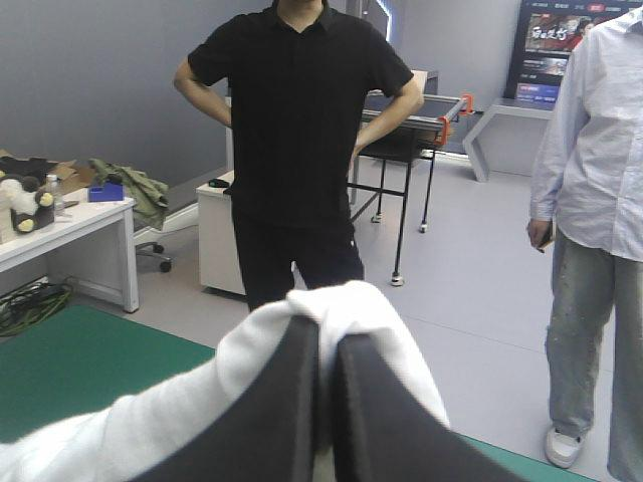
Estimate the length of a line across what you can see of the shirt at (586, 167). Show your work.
Real span ≈ 54.7 cm
Opposite edges: (586, 36), (586, 246)
Span in the image = 246 − 36 = 210 px
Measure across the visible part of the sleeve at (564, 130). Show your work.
Real span ≈ 40.9 cm
Opposite edges: (535, 218), (584, 73)
Span in the image = √((584 − 535)² + (218 − 73)²) = 153 px
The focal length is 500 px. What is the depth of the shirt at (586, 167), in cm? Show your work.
Depth = focal length × real span / span in the image = 500 × 54.7 / 210 = 130.2 cm
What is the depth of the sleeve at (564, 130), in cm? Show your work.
Depth = focal length × real span / span in the image = 500 × 40.9 / 153 = 133.7 cm
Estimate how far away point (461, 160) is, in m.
4.972
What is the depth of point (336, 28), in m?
1.224
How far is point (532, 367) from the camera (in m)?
2.191
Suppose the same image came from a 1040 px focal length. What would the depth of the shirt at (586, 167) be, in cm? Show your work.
Depth = focal length × real span / span in the image = 1040 × 54.7 / 210 = 270.9 cm
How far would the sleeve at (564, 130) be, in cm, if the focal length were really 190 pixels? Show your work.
Depth = focal length × real span / span in the image = 190 × 40.9 / 153 = 50.8 cm
